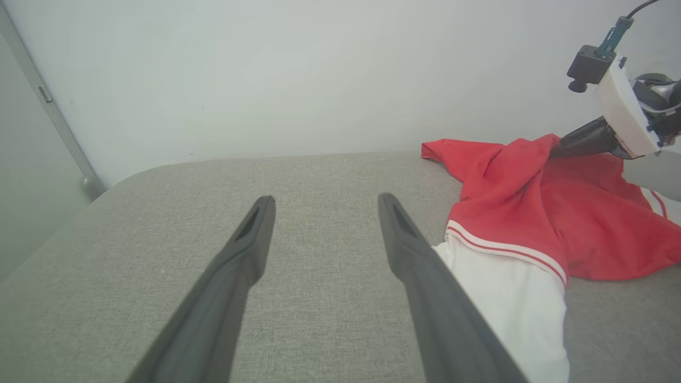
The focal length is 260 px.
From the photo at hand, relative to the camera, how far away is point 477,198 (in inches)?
11.41

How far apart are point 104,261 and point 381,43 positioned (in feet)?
1.855

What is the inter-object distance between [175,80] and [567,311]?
2.359 feet

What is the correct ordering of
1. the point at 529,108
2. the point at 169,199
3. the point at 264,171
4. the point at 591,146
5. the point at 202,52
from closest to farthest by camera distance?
1. the point at 591,146
2. the point at 169,199
3. the point at 264,171
4. the point at 202,52
5. the point at 529,108

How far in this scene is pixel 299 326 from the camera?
20.1cm

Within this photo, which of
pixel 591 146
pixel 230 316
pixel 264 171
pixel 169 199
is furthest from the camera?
pixel 264 171

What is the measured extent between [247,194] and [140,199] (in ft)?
0.513

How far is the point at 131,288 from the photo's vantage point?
0.233m

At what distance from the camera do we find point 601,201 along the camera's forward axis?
0.864 feet

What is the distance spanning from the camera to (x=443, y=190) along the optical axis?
34.5 cm

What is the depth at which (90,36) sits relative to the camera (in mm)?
496

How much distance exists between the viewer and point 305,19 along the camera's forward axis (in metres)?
0.502

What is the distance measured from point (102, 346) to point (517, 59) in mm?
793

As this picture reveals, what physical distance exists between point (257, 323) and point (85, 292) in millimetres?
176

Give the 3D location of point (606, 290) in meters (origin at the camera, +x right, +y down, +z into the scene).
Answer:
(0.236, 0.094, 0.215)

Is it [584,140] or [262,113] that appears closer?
[584,140]

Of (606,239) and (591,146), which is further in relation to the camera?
(591,146)

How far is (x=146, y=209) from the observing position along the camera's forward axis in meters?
0.338

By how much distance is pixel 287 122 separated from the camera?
609 mm

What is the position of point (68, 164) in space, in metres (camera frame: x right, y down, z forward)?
(-0.647, -0.047, 0.595)

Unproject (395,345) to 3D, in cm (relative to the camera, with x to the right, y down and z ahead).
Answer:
(4.2, 11.9, 18.8)

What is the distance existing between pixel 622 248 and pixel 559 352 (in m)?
0.124

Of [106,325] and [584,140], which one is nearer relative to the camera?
[106,325]
